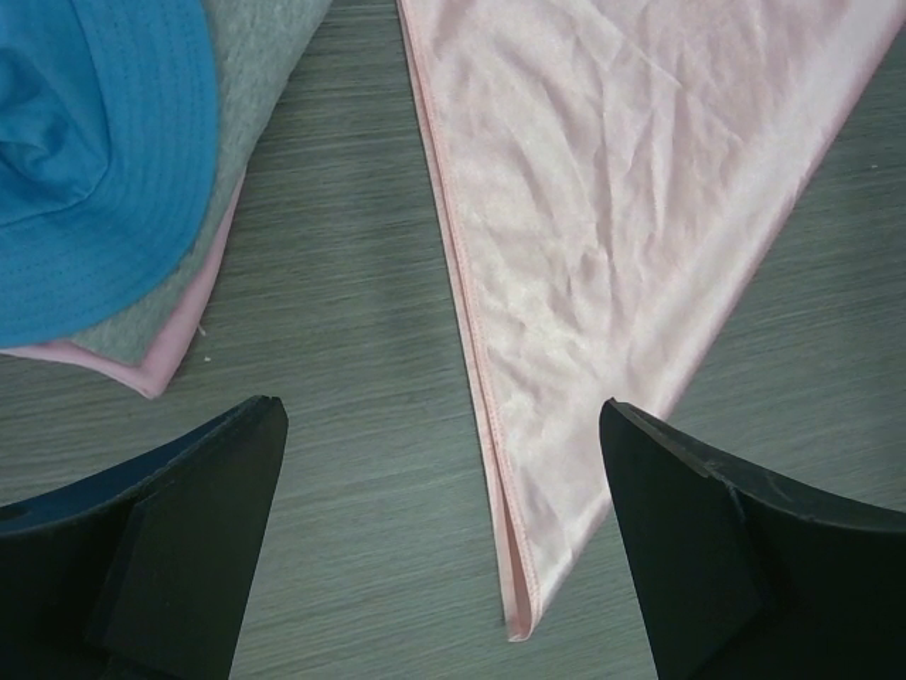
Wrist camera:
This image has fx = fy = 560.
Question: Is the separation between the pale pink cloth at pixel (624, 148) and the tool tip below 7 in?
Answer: nope

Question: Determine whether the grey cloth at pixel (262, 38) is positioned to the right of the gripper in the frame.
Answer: nope

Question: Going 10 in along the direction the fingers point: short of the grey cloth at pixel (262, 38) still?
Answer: nope

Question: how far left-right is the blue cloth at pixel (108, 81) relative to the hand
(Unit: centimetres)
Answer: 14.4 cm to the left, more or less.

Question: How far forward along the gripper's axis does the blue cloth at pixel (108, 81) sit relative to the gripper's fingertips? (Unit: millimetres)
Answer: 157 mm along the approach axis.

